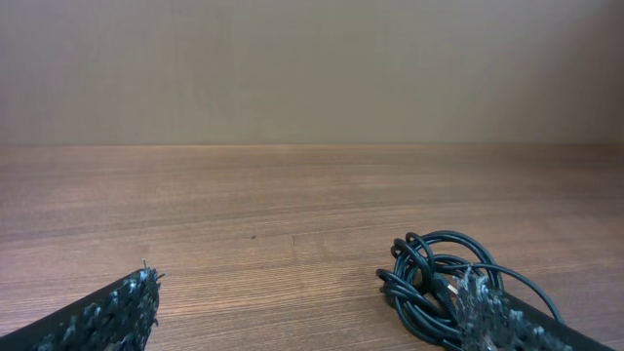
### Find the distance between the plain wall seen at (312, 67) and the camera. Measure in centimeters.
about 58.1 centimeters

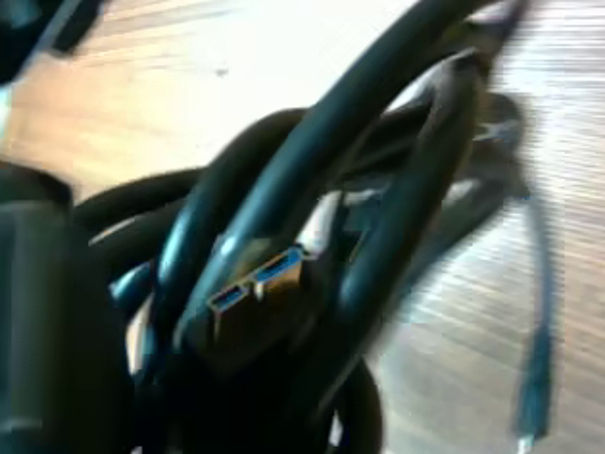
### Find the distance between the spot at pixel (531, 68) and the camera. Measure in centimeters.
about 30.2 centimeters

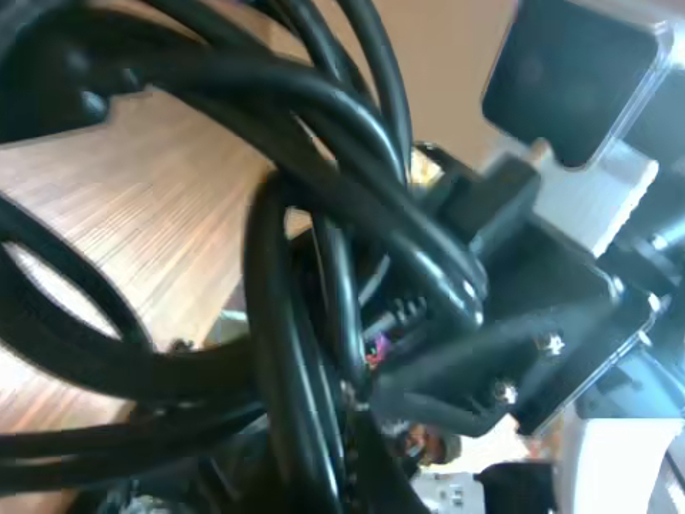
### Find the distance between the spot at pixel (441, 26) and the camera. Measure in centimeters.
about 68.4 centimeters

